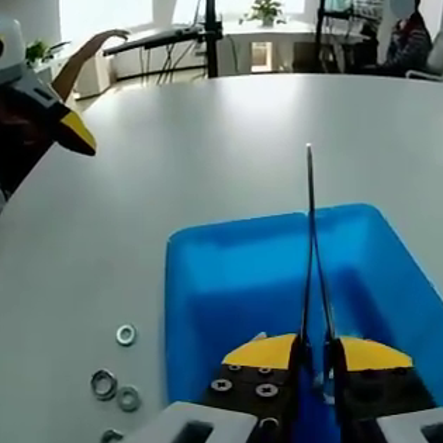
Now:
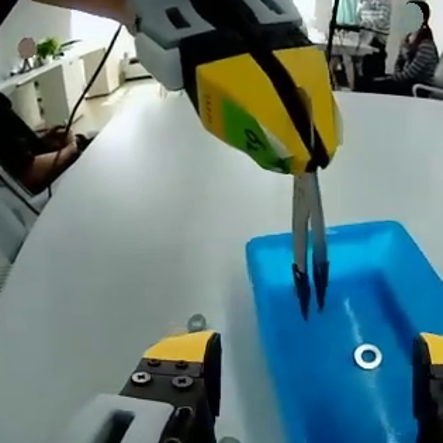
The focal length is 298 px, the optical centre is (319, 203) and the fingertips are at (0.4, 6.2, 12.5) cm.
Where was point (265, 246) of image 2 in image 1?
[193, 238]
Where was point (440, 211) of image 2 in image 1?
[434, 194]
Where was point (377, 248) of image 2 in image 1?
[347, 236]
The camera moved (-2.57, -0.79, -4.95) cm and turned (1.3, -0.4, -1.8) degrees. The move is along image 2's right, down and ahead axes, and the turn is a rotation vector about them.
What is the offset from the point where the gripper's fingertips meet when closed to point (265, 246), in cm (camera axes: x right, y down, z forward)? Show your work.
Match in image 1: (193, 238)
Lens distortion: large, but it has little effect on this depth
Corrected for the turn = (193, 238) rotated by (-1.3, 0.4, 1.8) degrees = (194, 241)
Parallax in x = 194 - 265 = -71 px
Pixels from centre = 194 - 319 = -125 px
Depth = (focal length · move right - pixels from centre · move ahead) / parallax = (298 · (-2.57) - (-125) · (-4.95)) / (-71) = (-765.86 - 618.75) / (-71) = -1384.61 / (-71) = 19.5 cm
Right of the camera = (x - centre x) · depth / focal length = (265 - 319) · 19.5 / 298 = -3.5 cm
Down from the camera = (y - centre y) · depth / focal length = (246 - 203) · 19.5 / 298 = 2.8 cm
From the fingertips = (right, down, depth) - fingertips = (-3.5, 2.8, 19.5) - (0.4, 6.2, 12.5) = (-3.9, -3.4, 7.0) cm
Would closing now pinch that exact spot? no
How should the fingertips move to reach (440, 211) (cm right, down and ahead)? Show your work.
Match in image 1: (434, 194)
Lens distortion: small
Corrected for the turn = (434, 194) rotated by (-1.3, 0.4, 1.8) degrees = (436, 204)
Parallax in y = 204 - 211 = -7 px, too small to triangulate
Depth ≈ 34.3 cm
Right of the camera ≈ 14.8 cm
Down from the camera ≈ 0.9 cm
From the fingertips = (right, down, depth) - fingertips = (14.8, 0.9, 34.3) - (0.4, 6.2, 12.5) = (14.4, -5.3, 21.8) cm
Would closing now pinch that exact spot? no
